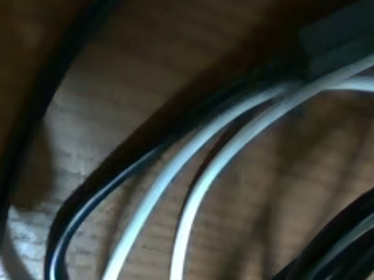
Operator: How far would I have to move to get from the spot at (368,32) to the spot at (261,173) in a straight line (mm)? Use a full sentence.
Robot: The estimated distance from the spot at (261,173) to the spot at (368,32) is 38 mm.
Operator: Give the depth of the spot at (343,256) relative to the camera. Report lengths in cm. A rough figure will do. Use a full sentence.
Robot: The estimated depth of the spot at (343,256) from the camera is 10 cm.
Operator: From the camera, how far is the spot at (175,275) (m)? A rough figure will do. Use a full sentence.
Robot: The z-distance from the camera to the spot at (175,275) is 0.12 m.
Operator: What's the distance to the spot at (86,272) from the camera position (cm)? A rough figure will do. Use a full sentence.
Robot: The z-distance from the camera to the spot at (86,272) is 12 cm.
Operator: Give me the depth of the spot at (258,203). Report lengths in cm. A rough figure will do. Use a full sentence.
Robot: Measured from the camera, the spot at (258,203) is 13 cm away.
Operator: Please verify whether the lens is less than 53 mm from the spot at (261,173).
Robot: no
